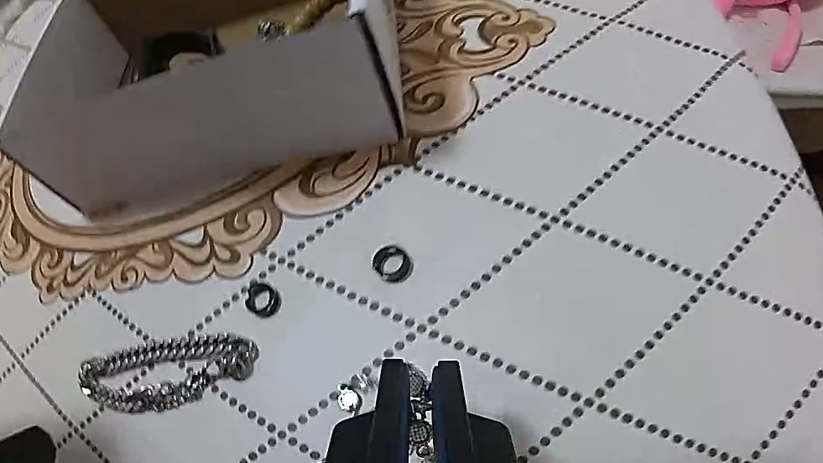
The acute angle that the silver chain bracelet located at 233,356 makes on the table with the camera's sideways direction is 10 degrees.
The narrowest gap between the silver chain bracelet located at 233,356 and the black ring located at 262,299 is 0.010 m.
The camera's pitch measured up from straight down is 28 degrees.
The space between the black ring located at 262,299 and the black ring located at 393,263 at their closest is 0.039 m.
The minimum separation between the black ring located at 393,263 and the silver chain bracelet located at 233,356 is 0.054 m.
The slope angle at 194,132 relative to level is 90 degrees.
